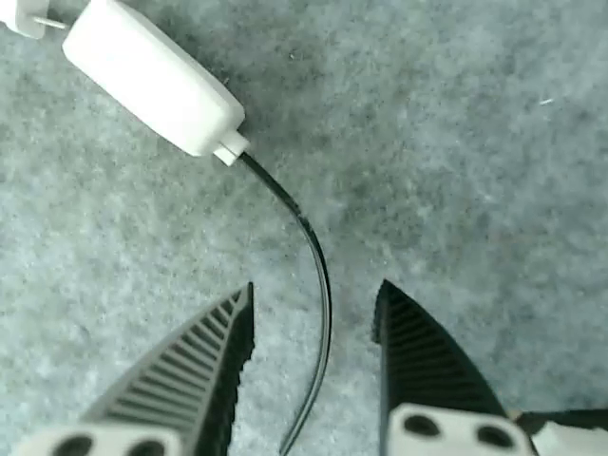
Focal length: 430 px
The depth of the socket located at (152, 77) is 4.9 in.
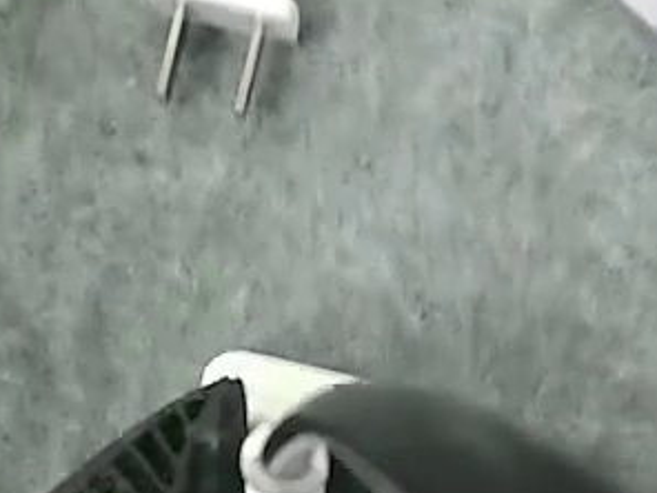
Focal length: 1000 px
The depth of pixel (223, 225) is 6.5 in.
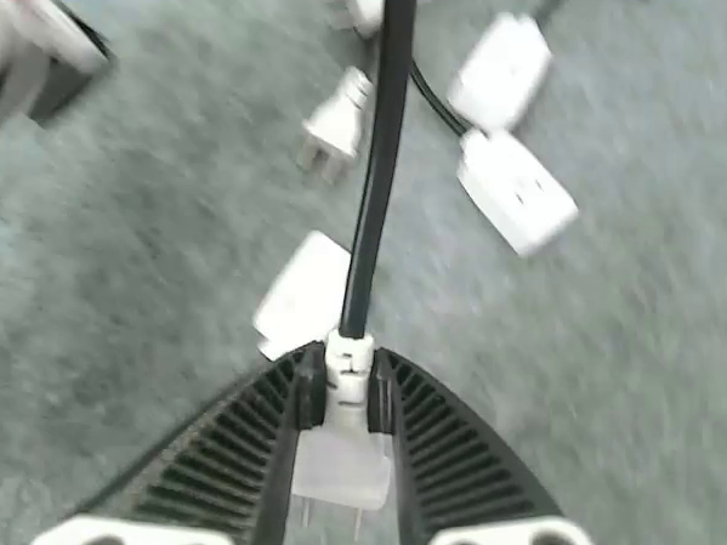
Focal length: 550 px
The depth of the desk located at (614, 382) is 10.4 in.
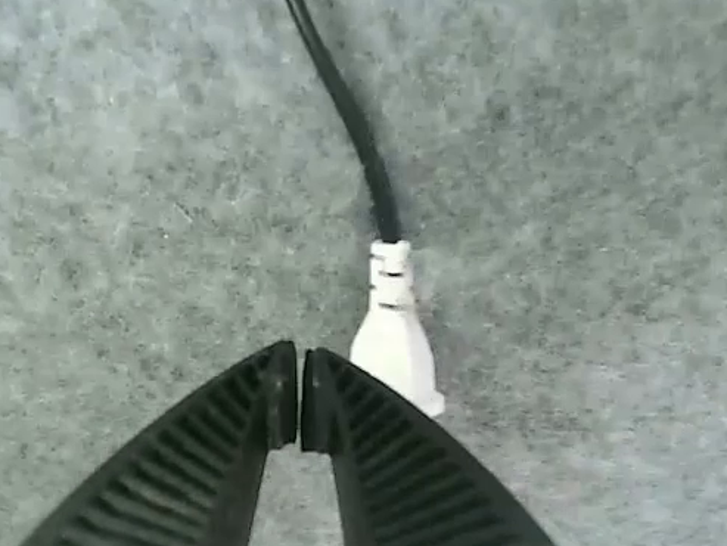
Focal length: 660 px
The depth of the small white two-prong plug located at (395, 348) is 6.1 in.
